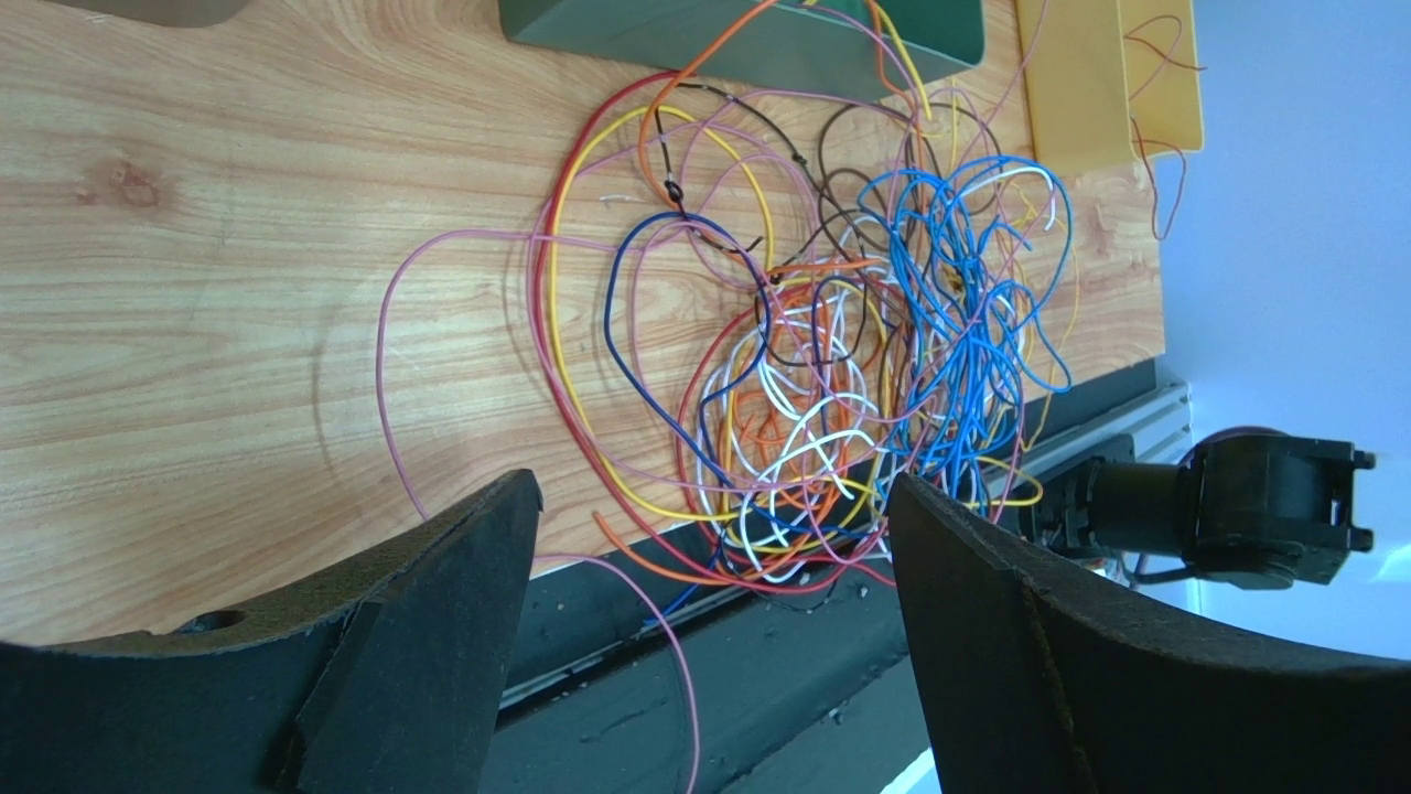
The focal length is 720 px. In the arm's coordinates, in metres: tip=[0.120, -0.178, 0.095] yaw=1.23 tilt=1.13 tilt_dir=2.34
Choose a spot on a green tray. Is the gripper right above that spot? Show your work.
Green tray: at (796, 51)
Where the gripper would land: (506, 478)
Error right in the picture: about 0.085 m
Error up in the picture: about 0.151 m
Picture right, in the arm's axes = (cos(yaw), sin(yaw)) = (cos(1.23), sin(1.23)) = (0.334, 0.942)
Picture up, in the arm's axes = (-sin(yaw), cos(yaw)) = (-0.942, 0.334)
Move = error right * picture right + error up * picture up = 0.085 * (0.334, 0.942) + 0.151 * (-0.942, 0.334) = (-0.114, 0.131) m
New position = tip + move = (0.120, -0.178) + (-0.114, 0.131) = (0.006, -0.047) m
Length of the move = sqrt((-0.114)^2 + 0.131^2) = 0.174 m
Lined up (within 0.02 m)? 0.174 >= 0.02, so no
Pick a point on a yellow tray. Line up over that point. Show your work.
Yellow tray: at (1089, 67)
Where the gripper would land: (506, 478)
Error right in the picture: about 0.355 m
Error up in the picture: about 0.249 m
Picture right, in the arm's axes = (cos(yaw), sin(yaw)) = (cos(1.23), sin(1.23)) = (0.334, 0.942)
Picture up, in the arm's axes = (-sin(yaw), cos(yaw)) = (-0.942, 0.334)
Move = error right * picture right + error up * picture up = 0.355 * (0.334, 0.942) + 0.249 * (-0.942, 0.334) = (-0.116, 0.418) m
New position = tip + move = (0.120, -0.178) + (-0.116, 0.418) = (0.004, 0.240) m
Length of the move = sqrt((-0.116)^2 + 0.418^2) = 0.434 m
Lined up already (within 0.02 m)? 0.434 >= 0.02, so no
